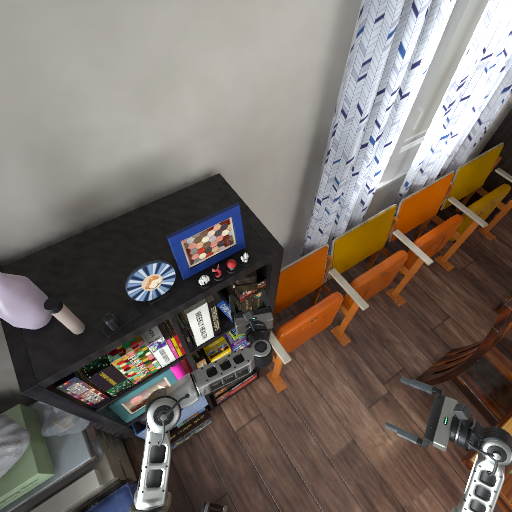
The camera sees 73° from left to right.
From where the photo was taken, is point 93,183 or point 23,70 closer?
point 23,70

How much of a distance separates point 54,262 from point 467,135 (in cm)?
245.3

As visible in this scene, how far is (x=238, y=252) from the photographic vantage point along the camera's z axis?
1.034 m

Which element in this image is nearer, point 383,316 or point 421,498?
point 421,498

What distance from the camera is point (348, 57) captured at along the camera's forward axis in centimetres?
111.1

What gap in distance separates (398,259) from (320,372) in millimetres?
897

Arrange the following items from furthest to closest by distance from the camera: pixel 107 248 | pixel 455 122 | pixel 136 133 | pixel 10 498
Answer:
pixel 455 122 > pixel 10 498 > pixel 107 248 > pixel 136 133

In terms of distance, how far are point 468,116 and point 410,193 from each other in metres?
0.572

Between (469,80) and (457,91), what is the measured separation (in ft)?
0.345

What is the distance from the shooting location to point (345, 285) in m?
2.046

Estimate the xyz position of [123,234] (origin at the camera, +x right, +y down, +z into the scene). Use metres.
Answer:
(-0.409, -0.066, 1.060)

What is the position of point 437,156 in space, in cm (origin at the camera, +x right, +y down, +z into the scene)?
(109.2, -59.8, 206.6)

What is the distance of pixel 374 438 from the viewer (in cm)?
208.1

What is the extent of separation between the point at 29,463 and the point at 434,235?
2.440 meters

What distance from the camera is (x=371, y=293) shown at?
2346 millimetres

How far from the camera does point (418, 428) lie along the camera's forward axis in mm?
2117

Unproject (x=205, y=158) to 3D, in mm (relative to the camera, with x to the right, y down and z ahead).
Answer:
(-172, -332, 1168)

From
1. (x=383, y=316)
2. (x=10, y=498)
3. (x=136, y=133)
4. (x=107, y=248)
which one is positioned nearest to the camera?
(x=136, y=133)

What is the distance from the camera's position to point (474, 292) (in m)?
2.655

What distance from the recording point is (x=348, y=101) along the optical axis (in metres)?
1.286

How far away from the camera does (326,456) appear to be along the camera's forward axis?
2022 millimetres

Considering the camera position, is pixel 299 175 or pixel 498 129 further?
pixel 498 129

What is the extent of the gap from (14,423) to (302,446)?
149.5 cm
